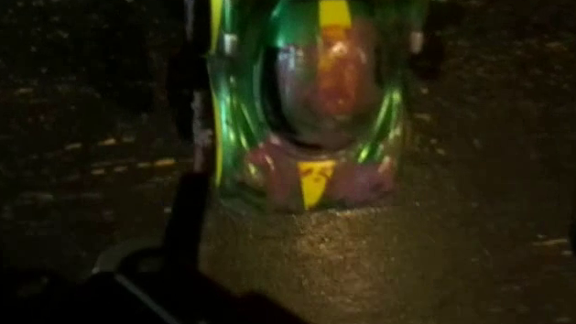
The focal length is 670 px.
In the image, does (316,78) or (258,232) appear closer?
(316,78)

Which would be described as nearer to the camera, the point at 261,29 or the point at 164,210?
the point at 261,29

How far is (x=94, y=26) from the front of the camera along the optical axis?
0.18 metres

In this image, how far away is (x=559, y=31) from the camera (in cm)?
21.2

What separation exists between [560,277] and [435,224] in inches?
2.12

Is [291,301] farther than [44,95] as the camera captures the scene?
Yes

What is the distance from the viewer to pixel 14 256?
202 millimetres

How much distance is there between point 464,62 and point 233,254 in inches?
3.73

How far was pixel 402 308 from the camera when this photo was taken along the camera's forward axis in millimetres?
235

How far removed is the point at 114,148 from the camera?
0.20m

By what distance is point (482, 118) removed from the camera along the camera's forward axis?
217 mm

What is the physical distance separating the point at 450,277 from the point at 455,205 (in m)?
0.03

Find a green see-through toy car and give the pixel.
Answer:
(312,82)

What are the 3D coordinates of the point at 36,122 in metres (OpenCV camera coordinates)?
(-0.072, -0.011, 0.191)

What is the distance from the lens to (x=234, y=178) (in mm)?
167

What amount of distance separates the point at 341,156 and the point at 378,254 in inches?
2.75

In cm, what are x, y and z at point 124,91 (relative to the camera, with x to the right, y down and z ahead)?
(-4.8, -2.0, 19.3)

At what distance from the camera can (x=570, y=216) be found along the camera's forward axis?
0.773 feet
